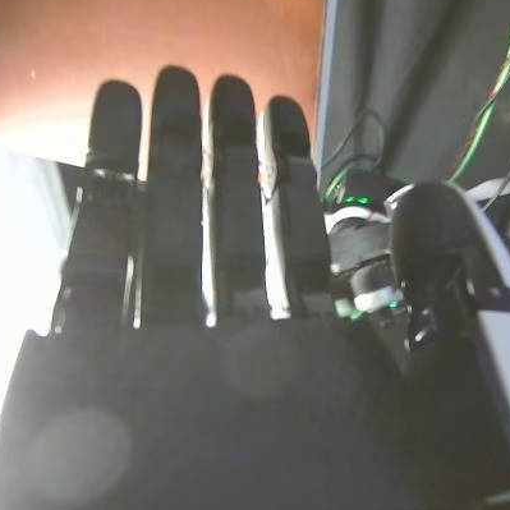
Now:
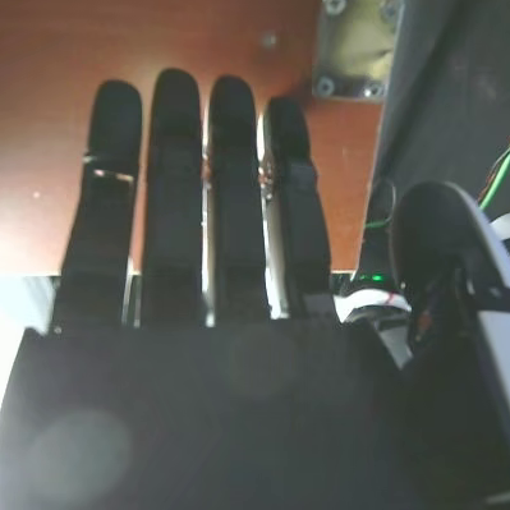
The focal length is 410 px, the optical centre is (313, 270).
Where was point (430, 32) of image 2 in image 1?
[428, 21]
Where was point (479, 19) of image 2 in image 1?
[474, 11]
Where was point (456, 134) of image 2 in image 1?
[454, 121]
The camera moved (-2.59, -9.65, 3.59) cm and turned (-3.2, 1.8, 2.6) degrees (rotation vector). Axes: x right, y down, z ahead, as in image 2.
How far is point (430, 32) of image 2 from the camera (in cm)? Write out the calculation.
In image 1: (428, 21)
Lens distortion: too large to triangulate
Estimated depth ≈ 60.6 cm
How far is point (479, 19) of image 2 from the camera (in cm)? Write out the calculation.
In image 1: (474, 11)
Lens distortion: too large to triangulate
Estimated depth ≈ 59.7 cm
